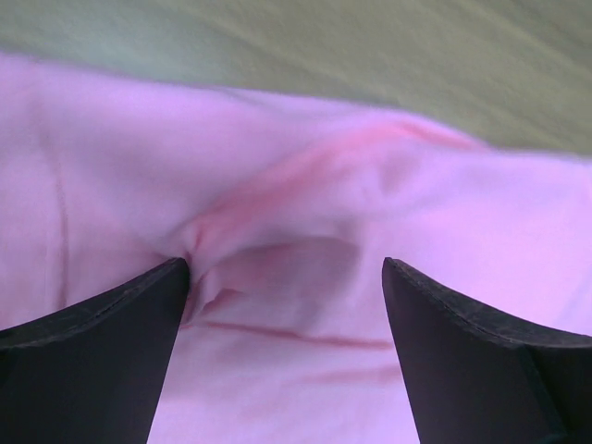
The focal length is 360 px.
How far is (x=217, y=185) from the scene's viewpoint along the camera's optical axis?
14.7 centimetres

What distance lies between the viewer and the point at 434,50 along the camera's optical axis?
0.157 meters

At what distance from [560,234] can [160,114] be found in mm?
214

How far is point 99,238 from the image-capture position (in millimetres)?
141

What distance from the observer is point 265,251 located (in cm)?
15.6

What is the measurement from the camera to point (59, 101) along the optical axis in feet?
0.416

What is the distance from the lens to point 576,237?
20.4cm

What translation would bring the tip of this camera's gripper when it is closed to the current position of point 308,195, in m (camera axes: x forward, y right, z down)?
(0.002, 0.010, -0.029)

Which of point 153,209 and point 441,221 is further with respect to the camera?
point 441,221

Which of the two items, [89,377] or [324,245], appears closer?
[89,377]

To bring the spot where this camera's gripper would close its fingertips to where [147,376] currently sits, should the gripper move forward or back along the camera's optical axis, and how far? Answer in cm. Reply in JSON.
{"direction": "back", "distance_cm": 3.7}

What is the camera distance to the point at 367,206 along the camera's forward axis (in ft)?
0.531

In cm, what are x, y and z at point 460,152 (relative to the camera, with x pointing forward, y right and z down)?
(17.2, 7.7, -3.6)

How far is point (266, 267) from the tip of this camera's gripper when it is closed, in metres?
0.011

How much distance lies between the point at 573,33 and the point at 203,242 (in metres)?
0.200

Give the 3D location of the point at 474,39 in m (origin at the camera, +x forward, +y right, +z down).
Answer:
(0.161, 0.079, -0.084)

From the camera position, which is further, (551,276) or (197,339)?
(551,276)

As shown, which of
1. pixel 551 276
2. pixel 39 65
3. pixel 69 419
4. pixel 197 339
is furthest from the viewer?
pixel 551 276

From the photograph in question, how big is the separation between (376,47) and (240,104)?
0.062m

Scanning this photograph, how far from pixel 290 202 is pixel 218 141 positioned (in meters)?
0.038

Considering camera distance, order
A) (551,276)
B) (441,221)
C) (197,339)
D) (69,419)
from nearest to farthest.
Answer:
1. (69,419)
2. (197,339)
3. (441,221)
4. (551,276)

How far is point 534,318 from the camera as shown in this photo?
21.0 cm

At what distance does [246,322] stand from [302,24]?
0.413 feet

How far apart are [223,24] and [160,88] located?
0.034 m

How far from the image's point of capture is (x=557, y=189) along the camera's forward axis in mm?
192

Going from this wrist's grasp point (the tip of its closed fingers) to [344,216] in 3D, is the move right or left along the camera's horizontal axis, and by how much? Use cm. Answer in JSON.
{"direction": "right", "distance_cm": 2.6}

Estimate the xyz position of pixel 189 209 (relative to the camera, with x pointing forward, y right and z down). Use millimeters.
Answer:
(147, -44, -7)
